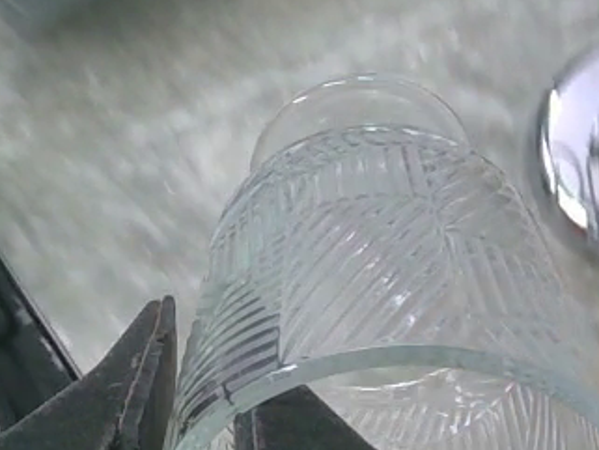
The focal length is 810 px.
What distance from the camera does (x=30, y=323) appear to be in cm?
52.5

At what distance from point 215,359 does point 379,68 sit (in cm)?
44.6

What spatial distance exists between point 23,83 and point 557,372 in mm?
543

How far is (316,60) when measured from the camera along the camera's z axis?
1.793ft

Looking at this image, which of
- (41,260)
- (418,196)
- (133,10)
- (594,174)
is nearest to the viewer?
(418,196)

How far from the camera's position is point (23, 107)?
0.57 meters

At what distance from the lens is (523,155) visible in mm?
506

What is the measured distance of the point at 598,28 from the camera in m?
0.52

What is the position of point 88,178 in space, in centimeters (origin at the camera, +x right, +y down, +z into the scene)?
(-14.6, -3.2, 55.0)

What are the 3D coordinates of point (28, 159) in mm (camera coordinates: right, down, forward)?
(-193, -46, 562)

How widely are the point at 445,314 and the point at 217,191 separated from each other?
43.1cm

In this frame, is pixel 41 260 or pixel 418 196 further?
pixel 41 260

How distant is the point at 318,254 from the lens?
0.399 feet

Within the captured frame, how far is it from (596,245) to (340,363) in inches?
16.34

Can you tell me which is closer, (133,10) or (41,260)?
(41,260)

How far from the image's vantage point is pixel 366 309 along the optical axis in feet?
0.36

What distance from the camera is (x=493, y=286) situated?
4.60 inches

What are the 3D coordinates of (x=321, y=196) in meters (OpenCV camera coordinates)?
(0.003, -0.005, 0.136)

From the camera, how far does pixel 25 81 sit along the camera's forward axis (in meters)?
0.58

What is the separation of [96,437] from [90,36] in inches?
21.26

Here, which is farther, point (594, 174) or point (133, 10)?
point (133, 10)

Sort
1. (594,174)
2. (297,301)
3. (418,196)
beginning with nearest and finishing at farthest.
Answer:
(297,301), (418,196), (594,174)
